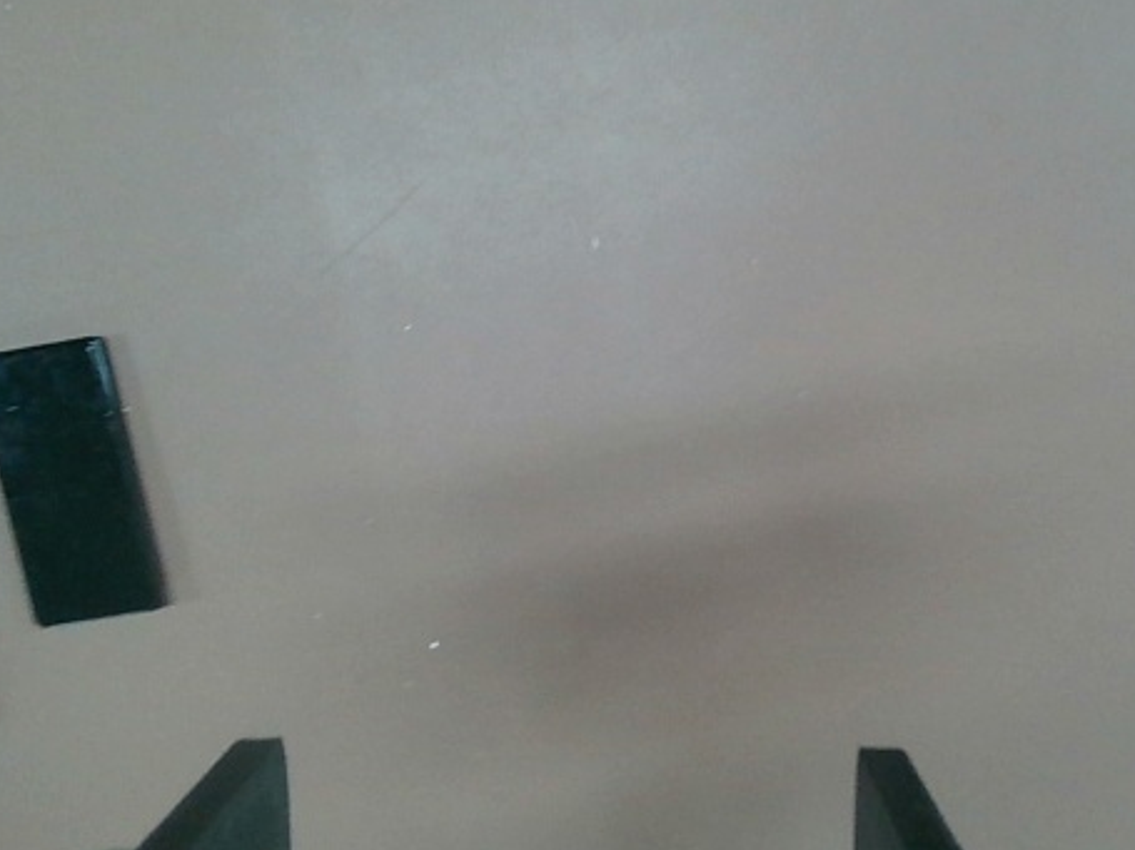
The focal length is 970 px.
i need the depth for the phone seen at (48, 400)
Options: 8.3 centimeters | 28.5 centimeters | 15.4 centimeters | 52.7 centimeters
Answer: 52.7 centimeters
The phone seen at (48, 400): how wide?
Options: 2.0 centimeters | 13.9 centimeters | 3.9 centimeters | 7.3 centimeters
Answer: 7.3 centimeters
How long do you think the phone seen at (48, 400) is?
Options: 33.0 centimeters | 15.7 centimeters
Answer: 15.7 centimeters
